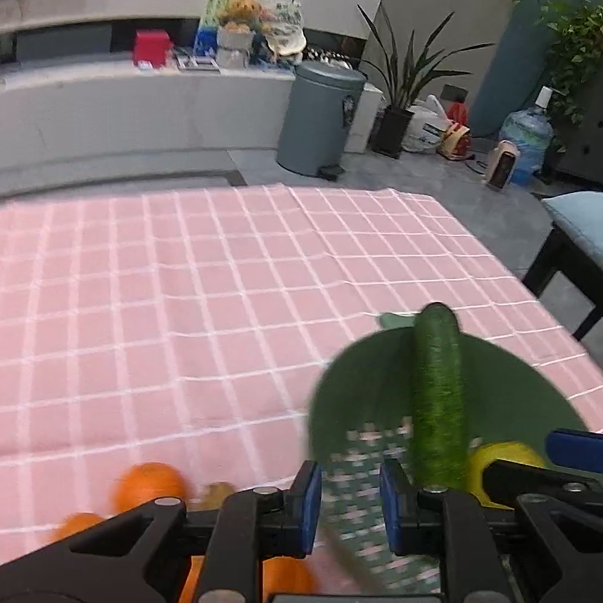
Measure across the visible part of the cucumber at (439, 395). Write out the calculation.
Real size ≈ 3.0 cm
Opposite edges: (412, 395), (462, 396)
Size in the image = √((462 - 412)² + (396 - 395)²) = 50 px
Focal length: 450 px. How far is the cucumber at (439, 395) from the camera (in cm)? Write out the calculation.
Distance from the camera = focal length × real size / size in the image = 450 × 3.0 / 50 = 27.0 cm
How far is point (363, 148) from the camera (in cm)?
184.2
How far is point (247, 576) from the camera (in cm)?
6.8
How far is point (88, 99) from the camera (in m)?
1.127
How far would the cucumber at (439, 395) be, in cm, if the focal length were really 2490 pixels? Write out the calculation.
Distance from the camera = focal length × real size / size in the image = 2490 × 3.0 / 50 = 149.4 cm
